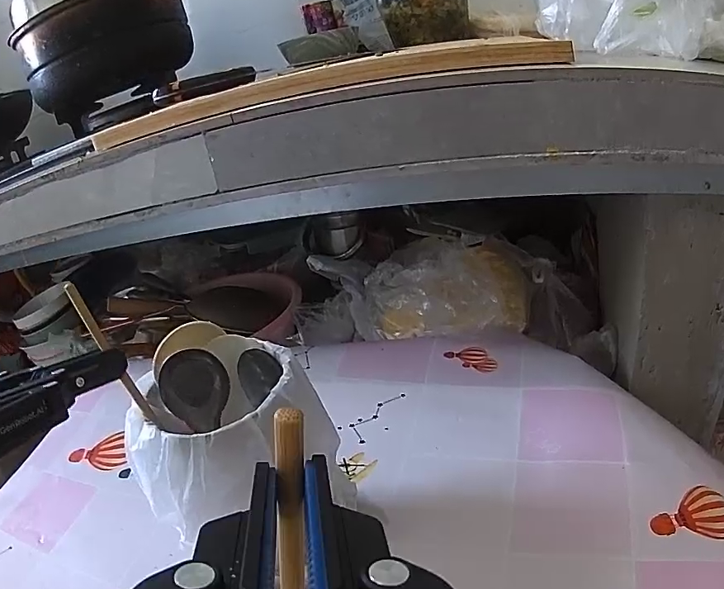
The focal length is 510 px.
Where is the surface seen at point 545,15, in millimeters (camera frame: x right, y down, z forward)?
(201, -294, 452)

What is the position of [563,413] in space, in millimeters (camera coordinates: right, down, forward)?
(194, 106, 446)

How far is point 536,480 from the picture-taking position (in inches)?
15.18

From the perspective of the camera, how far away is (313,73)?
1.255 ft

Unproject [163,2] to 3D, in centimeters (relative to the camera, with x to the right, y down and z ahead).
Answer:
(-26.7, -43.8, 61.3)

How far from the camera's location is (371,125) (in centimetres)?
37.9

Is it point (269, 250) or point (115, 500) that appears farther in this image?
point (269, 250)

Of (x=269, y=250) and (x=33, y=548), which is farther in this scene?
(x=269, y=250)

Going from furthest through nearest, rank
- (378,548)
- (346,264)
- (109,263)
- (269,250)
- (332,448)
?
(109,263), (269,250), (346,264), (332,448), (378,548)

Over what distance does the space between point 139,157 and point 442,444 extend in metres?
0.386

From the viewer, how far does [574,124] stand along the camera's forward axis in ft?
1.123

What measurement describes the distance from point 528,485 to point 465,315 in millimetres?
235

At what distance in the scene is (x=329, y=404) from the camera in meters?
0.516

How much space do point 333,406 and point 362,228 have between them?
449mm

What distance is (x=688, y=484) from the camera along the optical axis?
34.6cm

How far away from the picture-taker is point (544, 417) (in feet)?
1.471

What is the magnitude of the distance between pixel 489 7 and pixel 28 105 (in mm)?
908

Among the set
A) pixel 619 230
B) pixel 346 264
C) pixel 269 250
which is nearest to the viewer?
pixel 619 230

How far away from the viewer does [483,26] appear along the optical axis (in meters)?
0.647

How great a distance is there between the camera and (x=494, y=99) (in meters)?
0.349

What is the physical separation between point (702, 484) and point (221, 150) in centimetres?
50.7

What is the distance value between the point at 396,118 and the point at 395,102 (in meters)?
0.013

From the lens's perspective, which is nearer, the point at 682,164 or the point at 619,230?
the point at 682,164
